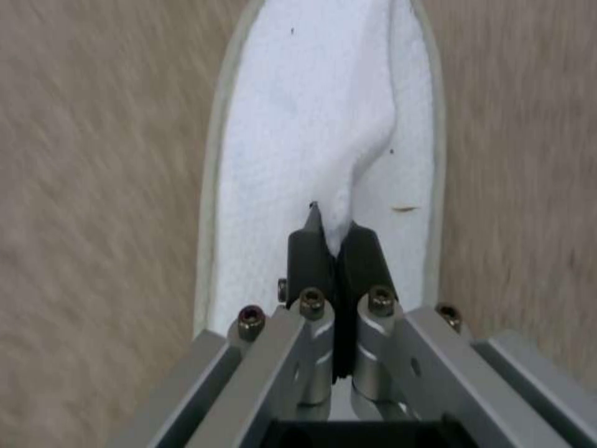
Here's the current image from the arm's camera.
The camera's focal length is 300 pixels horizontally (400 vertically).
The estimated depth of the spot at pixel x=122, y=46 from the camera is 8 inches.
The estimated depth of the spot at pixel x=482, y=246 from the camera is 6 inches.
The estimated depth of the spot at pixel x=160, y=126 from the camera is 7 inches.
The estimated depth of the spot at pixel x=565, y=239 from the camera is 6 inches.
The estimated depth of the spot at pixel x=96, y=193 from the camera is 7 inches.
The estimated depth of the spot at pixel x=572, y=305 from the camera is 5 inches.
